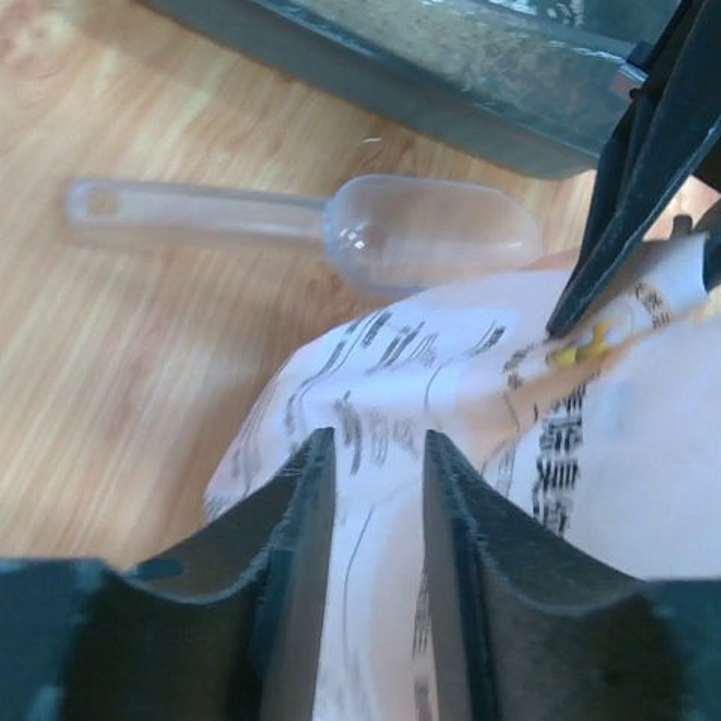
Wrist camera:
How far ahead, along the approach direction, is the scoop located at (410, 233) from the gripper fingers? Ignoring sideways offset, the scoop located at (410, 233) is ahead of the fingertips along the gripper's pointing direction by 0.209 m.
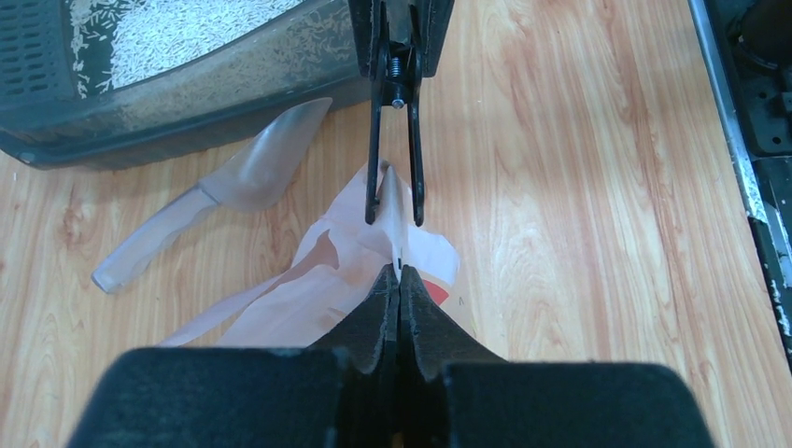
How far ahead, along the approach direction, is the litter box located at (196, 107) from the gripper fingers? Ignoring sideways offset, the litter box located at (196, 107) is ahead of the fingertips along the gripper's pointing direction by 0.164 m.
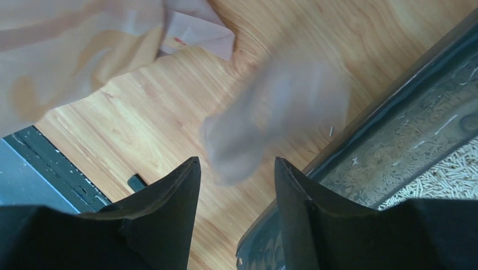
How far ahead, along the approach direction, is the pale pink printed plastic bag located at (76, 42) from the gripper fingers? Ignoring sideways offset, the pale pink printed plastic bag located at (76, 42) is ahead of the fingertips along the gripper's pointing direction by 0.041 m.
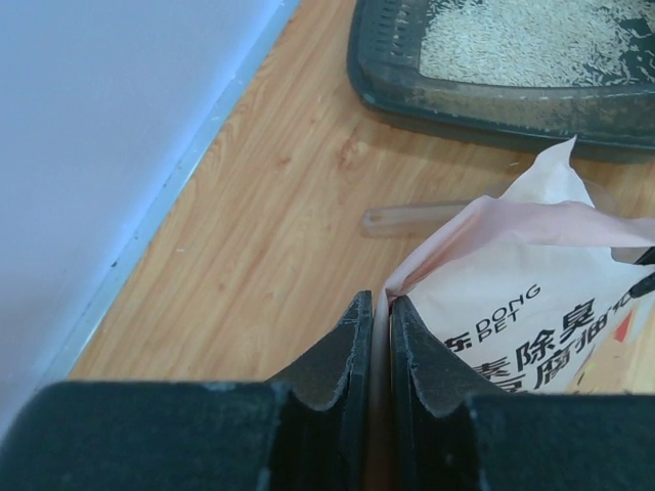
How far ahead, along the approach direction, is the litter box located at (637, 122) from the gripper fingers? Ignoring sideways offset, the litter box located at (637, 122) is ahead of the fingertips along the gripper's pointing direction by 0.236 m.
